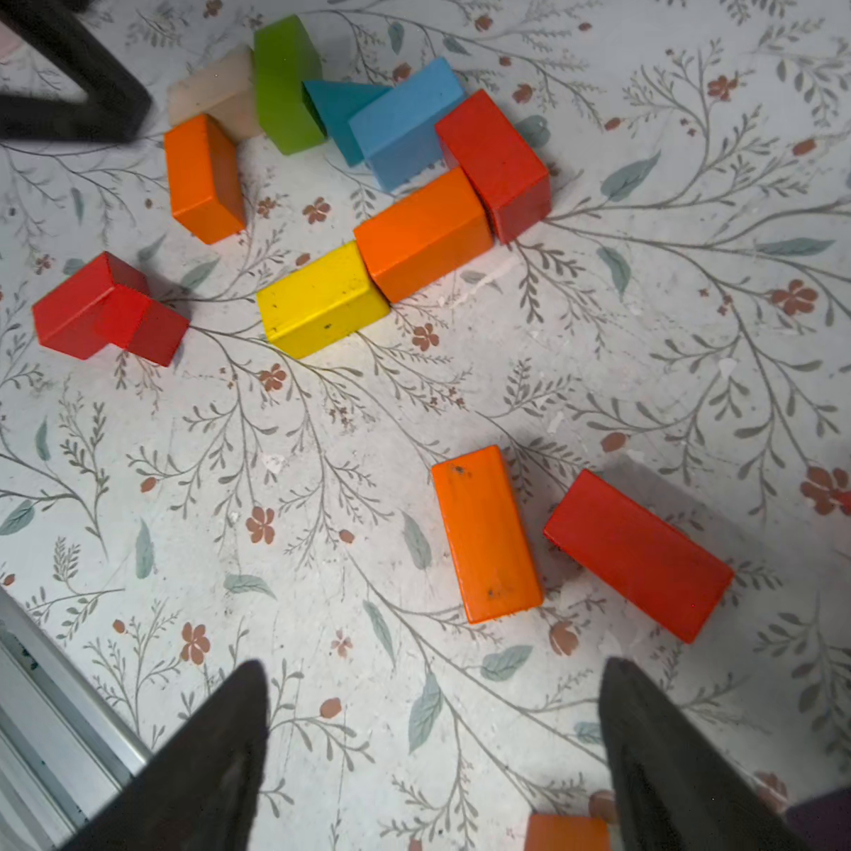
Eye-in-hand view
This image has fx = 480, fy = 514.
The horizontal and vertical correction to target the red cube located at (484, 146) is 0.7 inches to the right and 3.7 inches up.
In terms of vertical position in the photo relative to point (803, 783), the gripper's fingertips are further up.
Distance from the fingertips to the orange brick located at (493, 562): 3.5 inches.
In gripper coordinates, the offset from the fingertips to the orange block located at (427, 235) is 0.3 inches to the left, 2.3 inches up and 6.9 inches forward.
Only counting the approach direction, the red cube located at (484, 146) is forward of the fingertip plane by 7.6 inches.
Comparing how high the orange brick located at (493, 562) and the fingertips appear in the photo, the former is higher.
